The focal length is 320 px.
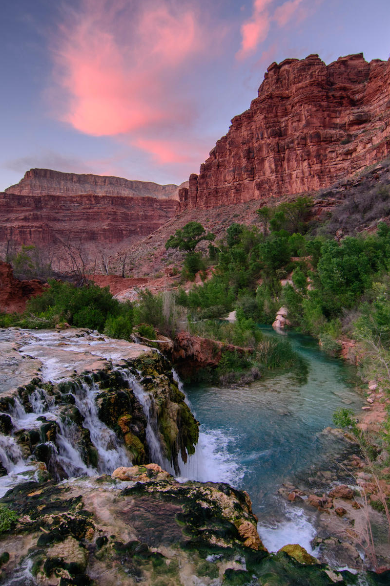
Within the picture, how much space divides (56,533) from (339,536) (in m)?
4.29

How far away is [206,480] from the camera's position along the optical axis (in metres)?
6.94

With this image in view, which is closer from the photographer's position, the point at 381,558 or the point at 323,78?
the point at 381,558

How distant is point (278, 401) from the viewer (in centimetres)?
1068

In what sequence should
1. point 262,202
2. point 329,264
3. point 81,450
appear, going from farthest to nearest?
point 262,202 → point 329,264 → point 81,450

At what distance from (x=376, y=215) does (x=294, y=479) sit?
2234cm

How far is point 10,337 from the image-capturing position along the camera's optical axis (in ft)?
35.2

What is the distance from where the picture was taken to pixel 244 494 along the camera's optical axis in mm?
4504

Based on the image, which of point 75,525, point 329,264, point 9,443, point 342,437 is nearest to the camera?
point 75,525

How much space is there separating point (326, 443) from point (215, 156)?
77156 millimetres

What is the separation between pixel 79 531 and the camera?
3034 millimetres

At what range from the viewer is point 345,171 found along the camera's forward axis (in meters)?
49.7

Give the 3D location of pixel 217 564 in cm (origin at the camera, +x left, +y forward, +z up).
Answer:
(-19, 287, -238)

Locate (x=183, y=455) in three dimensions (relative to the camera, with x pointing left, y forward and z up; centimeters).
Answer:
(28, 721, -362)

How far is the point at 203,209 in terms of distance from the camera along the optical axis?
71927 millimetres

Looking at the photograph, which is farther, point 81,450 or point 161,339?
point 161,339

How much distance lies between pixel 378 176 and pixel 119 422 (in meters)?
33.8

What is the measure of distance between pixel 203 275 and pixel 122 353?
25715mm

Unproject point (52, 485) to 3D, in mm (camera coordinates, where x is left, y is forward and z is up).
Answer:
(1760, 3887, -2360)

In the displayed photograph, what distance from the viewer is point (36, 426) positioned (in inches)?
197

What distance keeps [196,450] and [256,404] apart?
3.46 metres

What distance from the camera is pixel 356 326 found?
11.8 metres
